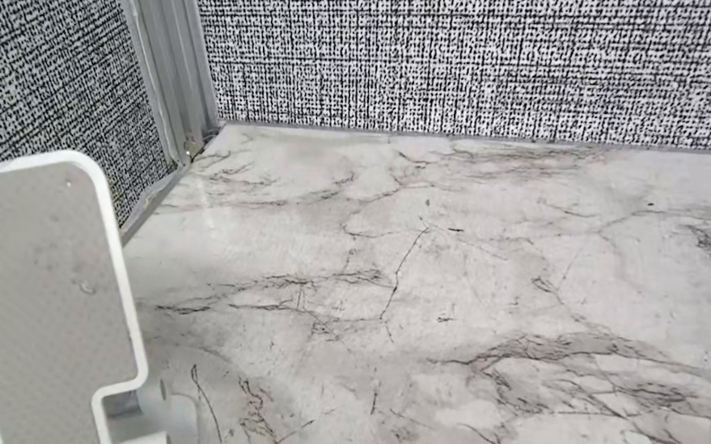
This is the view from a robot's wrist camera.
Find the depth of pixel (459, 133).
~18.7 inches.
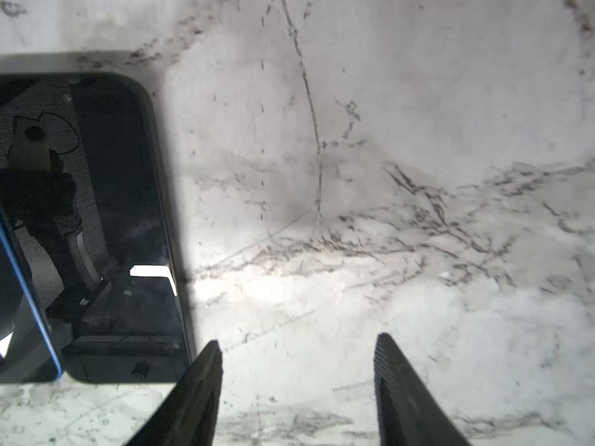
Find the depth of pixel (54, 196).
~4.0 inches.
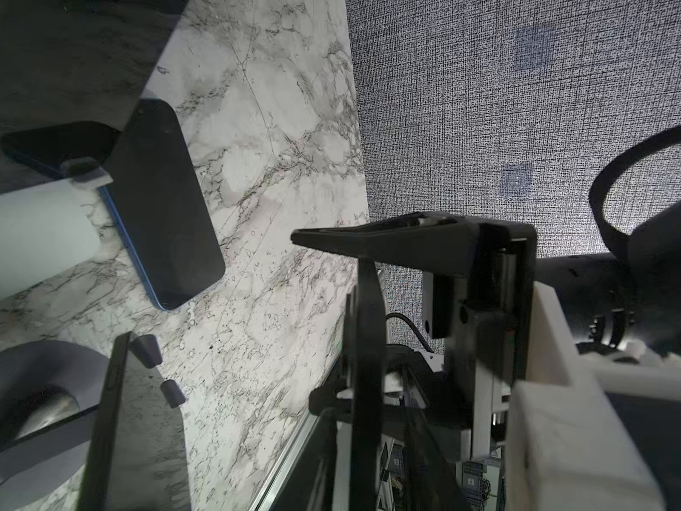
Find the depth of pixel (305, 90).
~17.4 inches.
